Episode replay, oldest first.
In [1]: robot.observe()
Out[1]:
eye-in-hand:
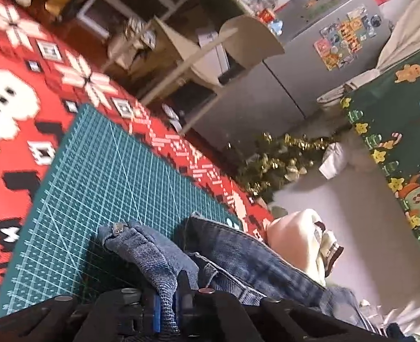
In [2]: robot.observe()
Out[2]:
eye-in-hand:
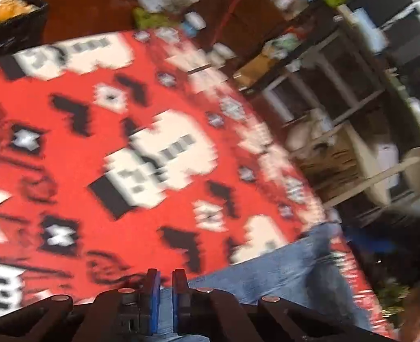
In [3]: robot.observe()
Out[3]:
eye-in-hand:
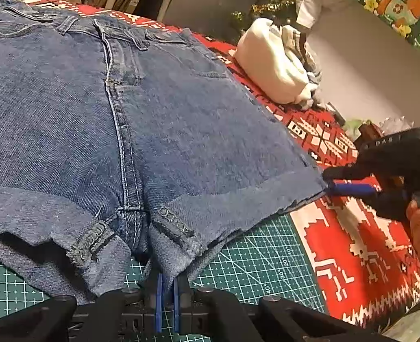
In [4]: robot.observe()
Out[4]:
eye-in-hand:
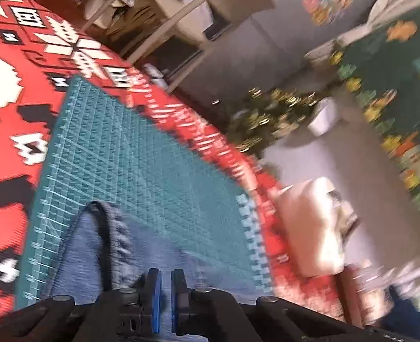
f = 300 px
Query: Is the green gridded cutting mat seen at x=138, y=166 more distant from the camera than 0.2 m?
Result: yes
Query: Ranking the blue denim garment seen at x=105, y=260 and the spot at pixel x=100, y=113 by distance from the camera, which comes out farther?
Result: the spot at pixel x=100, y=113
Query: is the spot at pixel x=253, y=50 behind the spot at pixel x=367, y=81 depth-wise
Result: yes
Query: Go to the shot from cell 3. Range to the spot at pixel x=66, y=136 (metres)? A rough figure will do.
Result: 0.2 m
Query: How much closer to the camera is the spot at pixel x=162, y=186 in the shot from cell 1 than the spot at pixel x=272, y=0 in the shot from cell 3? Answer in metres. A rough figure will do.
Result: 1.2 m
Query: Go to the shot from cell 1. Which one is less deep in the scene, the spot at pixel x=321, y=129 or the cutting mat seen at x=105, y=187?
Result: the cutting mat seen at x=105, y=187
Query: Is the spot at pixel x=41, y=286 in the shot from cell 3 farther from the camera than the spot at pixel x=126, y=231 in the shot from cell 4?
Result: no
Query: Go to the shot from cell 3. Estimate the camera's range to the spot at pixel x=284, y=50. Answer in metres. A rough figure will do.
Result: 0.4 m
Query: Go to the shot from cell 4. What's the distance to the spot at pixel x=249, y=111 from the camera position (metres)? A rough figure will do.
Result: 1.7 m
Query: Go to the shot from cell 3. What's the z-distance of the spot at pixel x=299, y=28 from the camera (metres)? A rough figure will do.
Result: 1.5 m
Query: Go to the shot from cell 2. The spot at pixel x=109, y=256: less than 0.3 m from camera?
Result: yes
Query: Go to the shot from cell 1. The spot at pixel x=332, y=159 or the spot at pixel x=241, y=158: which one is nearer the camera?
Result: the spot at pixel x=332, y=159
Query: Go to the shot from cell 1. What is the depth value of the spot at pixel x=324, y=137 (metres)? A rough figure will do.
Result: 1.7 m
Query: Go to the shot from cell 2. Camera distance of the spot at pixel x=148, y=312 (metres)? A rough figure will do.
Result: 0.1 m
